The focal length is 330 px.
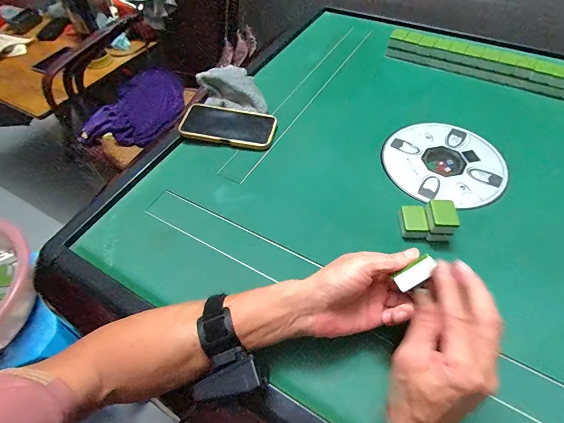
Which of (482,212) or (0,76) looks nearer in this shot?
(482,212)

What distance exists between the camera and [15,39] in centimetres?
137.0

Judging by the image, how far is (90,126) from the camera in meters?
1.047

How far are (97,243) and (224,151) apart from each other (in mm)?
253

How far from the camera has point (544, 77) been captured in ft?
1.998

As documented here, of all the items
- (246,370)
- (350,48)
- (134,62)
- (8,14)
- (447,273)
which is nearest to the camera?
(447,273)

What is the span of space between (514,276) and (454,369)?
9.20 inches

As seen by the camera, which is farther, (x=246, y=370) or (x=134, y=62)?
(x=134, y=62)

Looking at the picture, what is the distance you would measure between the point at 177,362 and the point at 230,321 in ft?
0.215

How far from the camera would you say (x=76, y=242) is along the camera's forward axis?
0.496 metres

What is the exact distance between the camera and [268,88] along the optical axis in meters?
0.678

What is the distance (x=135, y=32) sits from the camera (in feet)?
3.803

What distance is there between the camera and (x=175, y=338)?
336mm

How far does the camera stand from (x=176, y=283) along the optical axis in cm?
50.1

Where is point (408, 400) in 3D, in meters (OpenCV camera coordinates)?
(0.103, 0.154, 0.270)

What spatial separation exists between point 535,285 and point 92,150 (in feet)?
3.797

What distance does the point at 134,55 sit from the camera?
1246 mm

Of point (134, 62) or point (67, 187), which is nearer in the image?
point (134, 62)

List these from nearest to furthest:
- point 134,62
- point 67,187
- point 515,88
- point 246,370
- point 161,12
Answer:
point 246,370
point 515,88
point 161,12
point 134,62
point 67,187

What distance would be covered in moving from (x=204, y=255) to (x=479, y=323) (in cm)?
37.1

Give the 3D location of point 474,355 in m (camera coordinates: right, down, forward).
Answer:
(0.148, 0.111, 0.254)

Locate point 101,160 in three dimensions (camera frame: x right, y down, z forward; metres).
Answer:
(-0.589, -0.166, 1.074)

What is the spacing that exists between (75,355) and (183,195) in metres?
0.279
